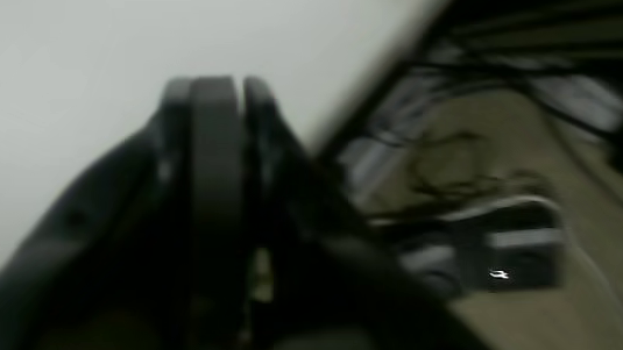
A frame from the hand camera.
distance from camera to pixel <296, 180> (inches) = 3.6
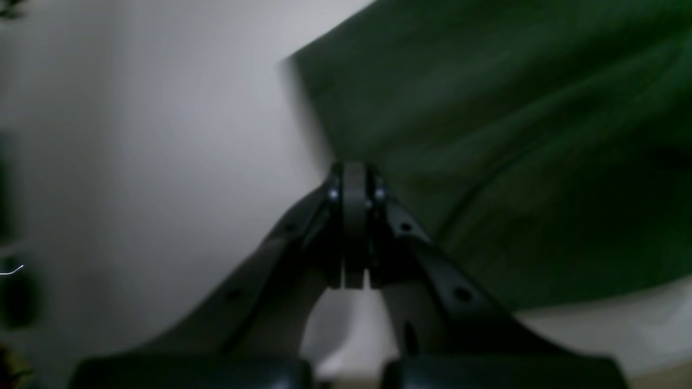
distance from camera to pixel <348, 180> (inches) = 4.0
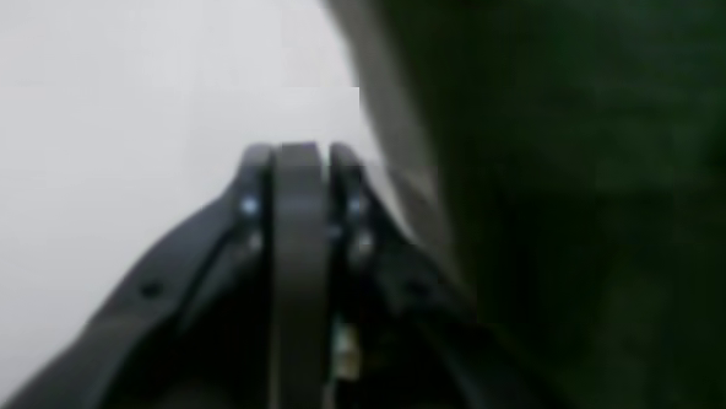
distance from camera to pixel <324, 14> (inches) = 4.9
